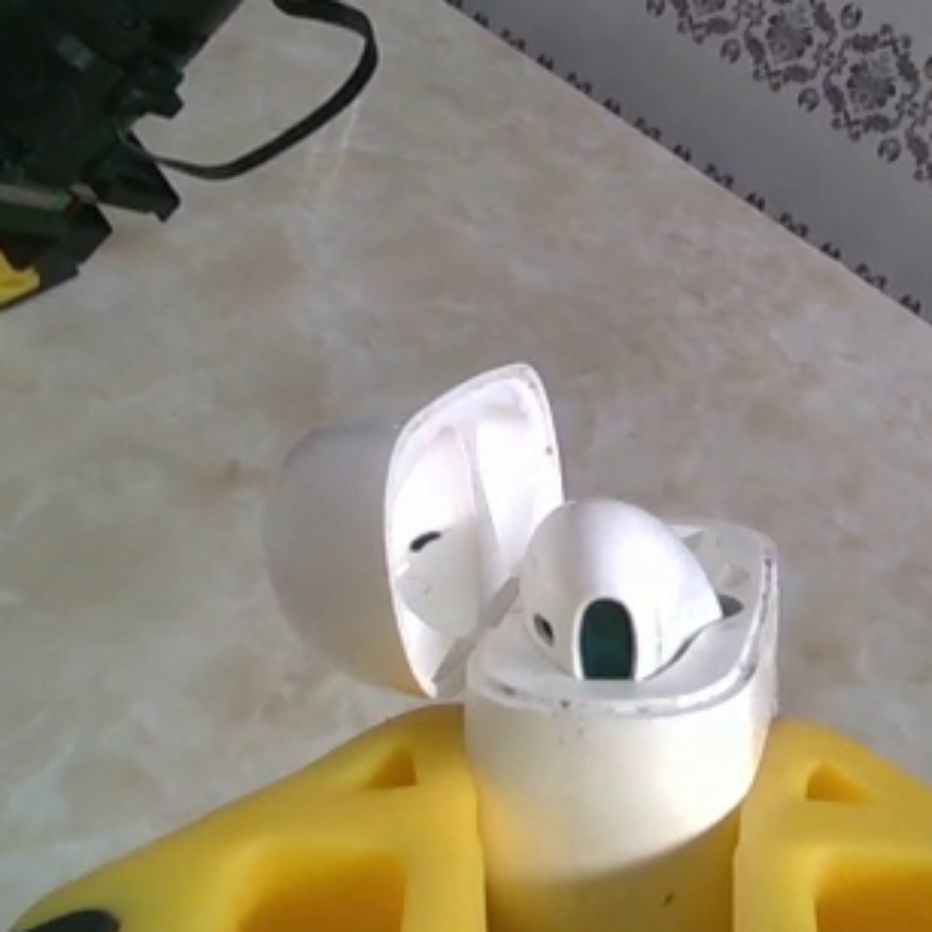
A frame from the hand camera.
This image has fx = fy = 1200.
If the photo were flipped horizontally, which side would the earbud at pixel (614, 596) be on, right or left?
a) right
b) left
b)
Right or left: which direction should I push the earbud at pixel (614, 596) to widen its gap from the photo's centre line?
a) left
b) right
b)
